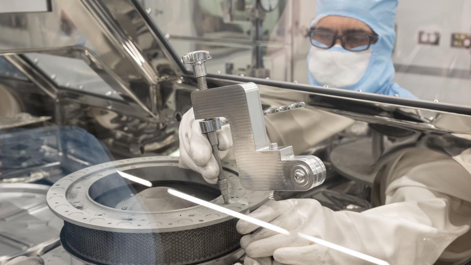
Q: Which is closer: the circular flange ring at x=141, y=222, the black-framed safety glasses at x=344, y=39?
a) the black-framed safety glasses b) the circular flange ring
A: b
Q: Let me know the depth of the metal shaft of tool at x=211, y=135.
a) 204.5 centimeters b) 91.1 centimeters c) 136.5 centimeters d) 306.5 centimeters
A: b
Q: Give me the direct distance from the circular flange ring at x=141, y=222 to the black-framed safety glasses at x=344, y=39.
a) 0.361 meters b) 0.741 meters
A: b
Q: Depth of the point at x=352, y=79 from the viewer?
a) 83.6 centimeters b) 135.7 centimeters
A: b
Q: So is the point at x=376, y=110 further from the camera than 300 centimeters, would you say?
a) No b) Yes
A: a
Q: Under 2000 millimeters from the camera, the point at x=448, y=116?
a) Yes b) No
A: a
